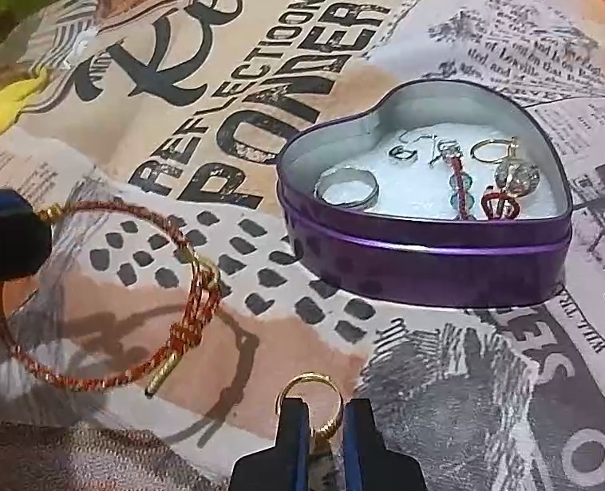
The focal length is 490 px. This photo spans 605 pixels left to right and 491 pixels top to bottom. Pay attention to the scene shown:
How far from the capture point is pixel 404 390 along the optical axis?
133mm

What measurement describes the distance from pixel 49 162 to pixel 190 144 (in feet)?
0.23

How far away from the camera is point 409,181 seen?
169 millimetres

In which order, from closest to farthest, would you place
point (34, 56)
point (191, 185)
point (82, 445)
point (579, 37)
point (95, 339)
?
point (82, 445), point (95, 339), point (191, 185), point (579, 37), point (34, 56)

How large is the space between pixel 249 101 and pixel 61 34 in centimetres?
90.2

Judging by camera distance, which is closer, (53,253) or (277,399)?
(277,399)

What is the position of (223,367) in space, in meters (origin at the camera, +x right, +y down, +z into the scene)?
(-0.025, 0.038, 0.152)

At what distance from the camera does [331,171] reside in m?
0.18

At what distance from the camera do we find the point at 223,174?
225 mm

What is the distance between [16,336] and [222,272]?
0.08 m

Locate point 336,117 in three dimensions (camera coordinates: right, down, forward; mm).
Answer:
(17, -64, 242)

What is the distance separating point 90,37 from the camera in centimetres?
62.4

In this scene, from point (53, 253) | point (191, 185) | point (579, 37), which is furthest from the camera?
point (579, 37)

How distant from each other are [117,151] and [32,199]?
0.06 meters

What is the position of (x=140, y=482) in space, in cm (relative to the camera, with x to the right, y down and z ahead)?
(-4.8, 6.8, 12.6)

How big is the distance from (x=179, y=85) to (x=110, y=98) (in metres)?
0.04

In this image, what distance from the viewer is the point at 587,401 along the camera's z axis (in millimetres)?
116

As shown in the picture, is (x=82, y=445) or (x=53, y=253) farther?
(x=53, y=253)

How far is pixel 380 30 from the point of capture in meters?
0.28

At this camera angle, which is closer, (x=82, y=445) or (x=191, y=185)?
(x=82, y=445)

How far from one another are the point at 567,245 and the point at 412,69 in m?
0.15

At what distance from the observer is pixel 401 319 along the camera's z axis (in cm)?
15.2

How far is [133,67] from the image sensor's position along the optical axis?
0.931 ft
